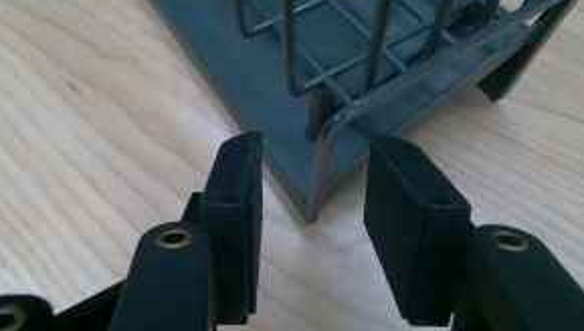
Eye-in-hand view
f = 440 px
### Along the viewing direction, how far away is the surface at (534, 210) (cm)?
Approximately 15.5 cm

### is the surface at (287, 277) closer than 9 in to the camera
Yes

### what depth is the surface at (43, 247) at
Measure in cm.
Approximately 14.9 cm

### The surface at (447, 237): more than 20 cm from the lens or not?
No

